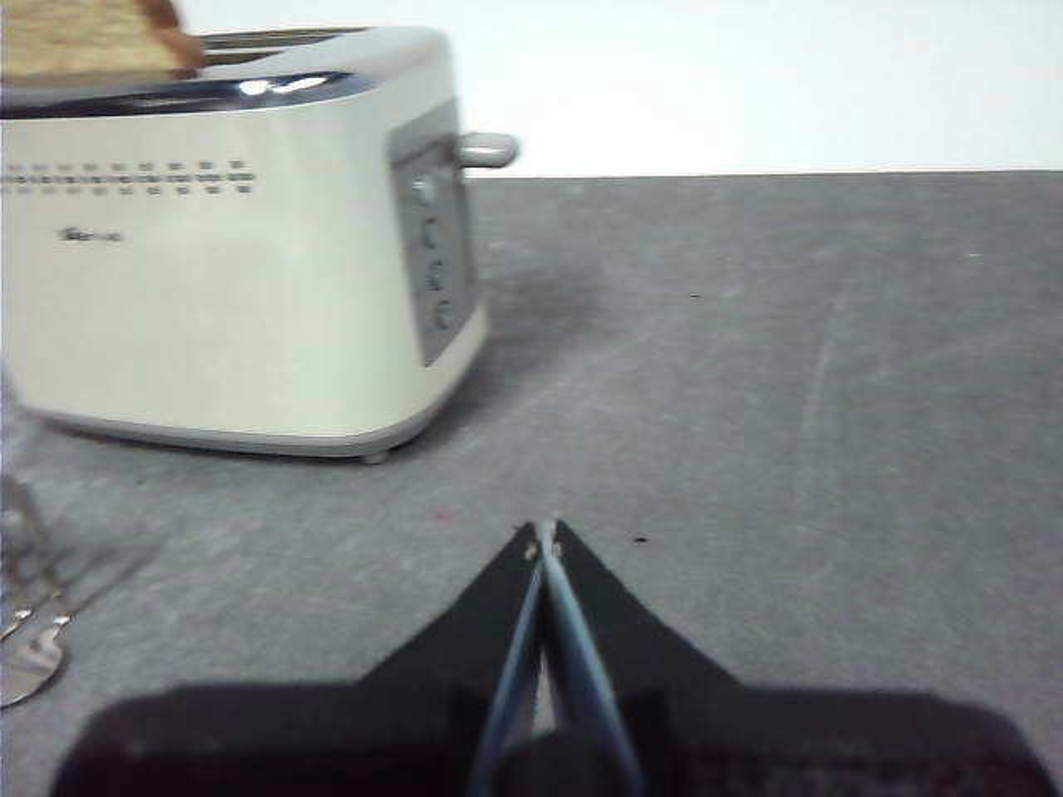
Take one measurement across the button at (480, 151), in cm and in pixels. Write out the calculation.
Real size ≈ 3.0 cm
Edges: (457, 151), (520, 151)
Size in the image = 520 - 457 = 63 px
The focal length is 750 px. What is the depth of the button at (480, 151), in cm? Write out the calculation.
Depth = focal length * real size / size in the image = 750 * 3.0 / 63 = 35.7 cm
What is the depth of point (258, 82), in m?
0.275
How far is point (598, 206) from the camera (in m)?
0.685
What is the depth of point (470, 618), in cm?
9.3
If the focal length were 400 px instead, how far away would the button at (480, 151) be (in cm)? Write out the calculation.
Depth = focal length * real size / size in the image = 400 * 3.0 / 63 = 19.0 cm
